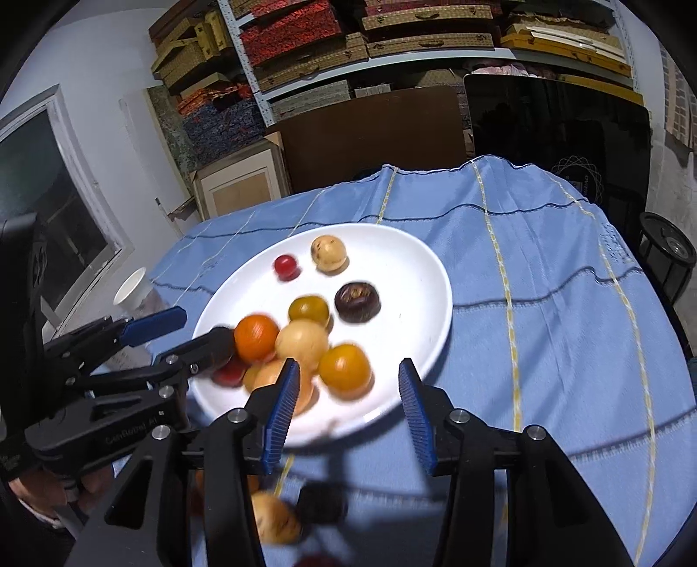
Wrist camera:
the orange fruit at pixel (343,370) span across (cm): 3
sensor-to-orange fruit at pixel (343,370) distance (cm): 17
